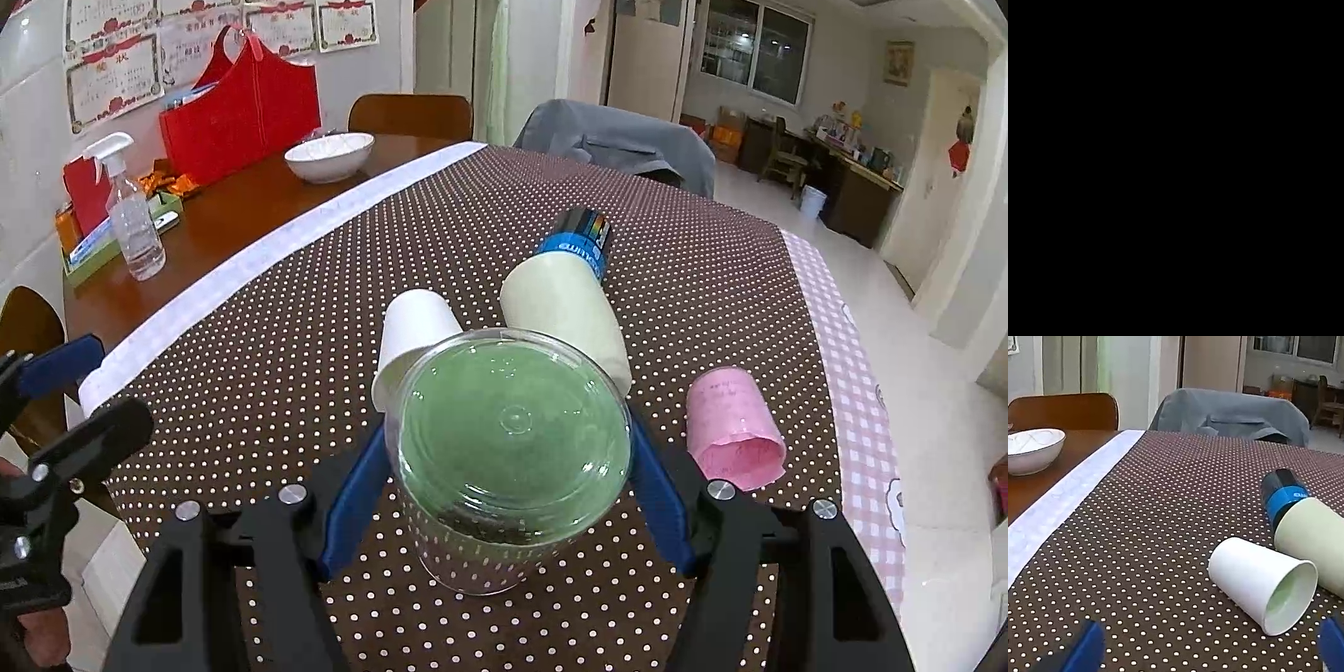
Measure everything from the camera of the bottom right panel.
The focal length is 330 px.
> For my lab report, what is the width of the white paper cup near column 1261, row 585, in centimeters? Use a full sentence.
From the image, the width of the white paper cup near column 1261, row 585 is estimated at 6.2 cm.
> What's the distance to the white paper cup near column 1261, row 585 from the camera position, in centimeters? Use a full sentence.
The white paper cup near column 1261, row 585 has a depth from the camera of 26.4 cm.
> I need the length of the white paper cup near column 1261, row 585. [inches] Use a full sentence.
A ruler laid along the white paper cup near column 1261, row 585 would read about 4.1 in.
